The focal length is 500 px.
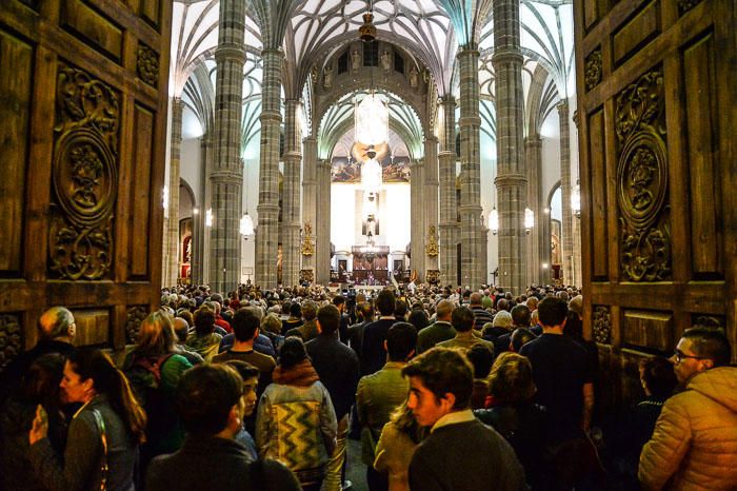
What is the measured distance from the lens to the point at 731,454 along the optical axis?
2014 millimetres

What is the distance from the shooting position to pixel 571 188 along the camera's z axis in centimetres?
2434

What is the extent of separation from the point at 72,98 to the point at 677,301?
411 cm

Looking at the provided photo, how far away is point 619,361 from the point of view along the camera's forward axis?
3725 mm

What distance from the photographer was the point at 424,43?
1112 inches

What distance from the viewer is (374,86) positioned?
107 ft

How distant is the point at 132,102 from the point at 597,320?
4004mm

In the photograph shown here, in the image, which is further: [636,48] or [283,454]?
[636,48]

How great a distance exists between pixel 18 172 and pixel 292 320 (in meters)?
4.43

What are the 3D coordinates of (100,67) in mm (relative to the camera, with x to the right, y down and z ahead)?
(-1864, -1234, 3465)

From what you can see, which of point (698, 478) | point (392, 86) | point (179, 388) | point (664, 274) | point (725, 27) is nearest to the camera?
point (179, 388)

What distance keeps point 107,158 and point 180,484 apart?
2745 millimetres

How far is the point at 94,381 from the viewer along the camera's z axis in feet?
6.92

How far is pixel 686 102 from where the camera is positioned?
3.11 meters

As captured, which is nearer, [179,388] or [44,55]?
[179,388]

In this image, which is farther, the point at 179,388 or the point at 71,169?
the point at 71,169

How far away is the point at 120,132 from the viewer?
3650 mm

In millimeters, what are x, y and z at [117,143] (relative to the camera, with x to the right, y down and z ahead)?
(-1839, -744, 3648)

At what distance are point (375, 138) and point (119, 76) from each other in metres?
16.8

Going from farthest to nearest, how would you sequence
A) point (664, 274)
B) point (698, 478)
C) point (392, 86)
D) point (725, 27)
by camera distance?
1. point (392, 86)
2. point (664, 274)
3. point (725, 27)
4. point (698, 478)

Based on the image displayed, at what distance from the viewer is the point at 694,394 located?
2.07 meters

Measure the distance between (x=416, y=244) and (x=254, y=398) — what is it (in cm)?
3349

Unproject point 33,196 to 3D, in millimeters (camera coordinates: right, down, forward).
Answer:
(-2004, -293, 2977)
